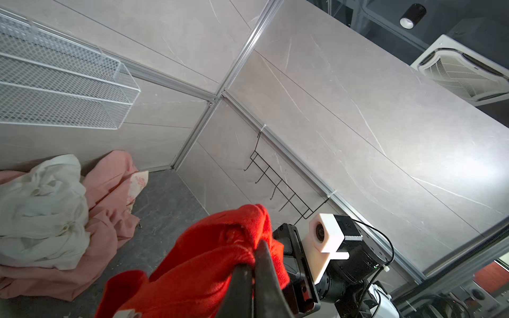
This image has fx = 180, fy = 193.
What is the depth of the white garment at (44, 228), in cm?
41.6
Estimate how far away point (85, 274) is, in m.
0.414
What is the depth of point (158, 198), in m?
0.746
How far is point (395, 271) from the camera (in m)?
0.597
